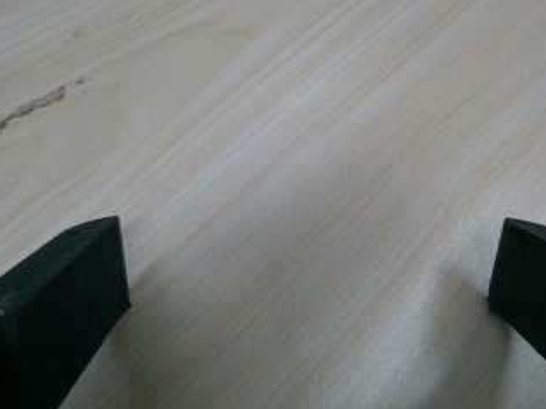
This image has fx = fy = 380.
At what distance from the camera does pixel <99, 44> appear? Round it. 0.14 m.
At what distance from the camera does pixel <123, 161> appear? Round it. 0.12 m.
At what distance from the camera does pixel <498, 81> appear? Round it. 0.13 m.
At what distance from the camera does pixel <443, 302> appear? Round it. 0.10 m.
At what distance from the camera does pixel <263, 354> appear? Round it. 0.09 m.
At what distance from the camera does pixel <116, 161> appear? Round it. 0.12 m.
